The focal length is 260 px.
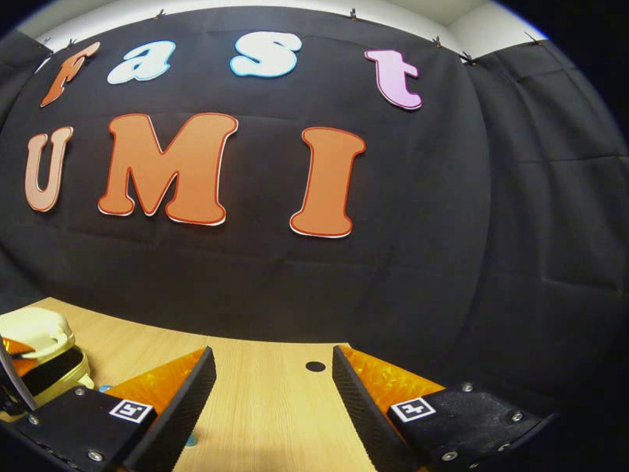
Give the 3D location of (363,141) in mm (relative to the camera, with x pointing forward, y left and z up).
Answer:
(602, -135, 273)

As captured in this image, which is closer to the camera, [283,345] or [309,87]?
[309,87]

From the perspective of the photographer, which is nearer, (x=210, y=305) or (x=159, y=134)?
(x=159, y=134)

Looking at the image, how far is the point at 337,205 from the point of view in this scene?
24.33 inches

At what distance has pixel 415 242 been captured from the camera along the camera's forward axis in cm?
68.3

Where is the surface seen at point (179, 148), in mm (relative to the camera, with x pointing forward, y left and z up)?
(503, 311, 241)

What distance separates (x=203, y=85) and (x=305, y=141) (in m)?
0.33

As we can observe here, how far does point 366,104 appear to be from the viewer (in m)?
0.59

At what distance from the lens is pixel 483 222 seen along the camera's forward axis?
703 mm

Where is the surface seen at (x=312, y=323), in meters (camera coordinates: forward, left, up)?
(0.690, -0.002, -0.285)

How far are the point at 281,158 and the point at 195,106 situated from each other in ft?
0.90

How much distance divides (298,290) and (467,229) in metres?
0.57

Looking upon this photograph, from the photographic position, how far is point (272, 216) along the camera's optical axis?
23.23 inches

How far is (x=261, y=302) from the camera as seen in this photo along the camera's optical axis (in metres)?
0.64

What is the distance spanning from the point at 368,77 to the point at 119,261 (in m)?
0.92

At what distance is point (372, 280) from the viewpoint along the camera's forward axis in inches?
26.91

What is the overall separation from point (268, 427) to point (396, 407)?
0.44m

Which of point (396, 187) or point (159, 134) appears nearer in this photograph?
point (159, 134)

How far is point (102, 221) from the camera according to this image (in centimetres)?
48.6

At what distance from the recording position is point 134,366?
0.40 meters

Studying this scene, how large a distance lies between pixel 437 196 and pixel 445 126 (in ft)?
0.87
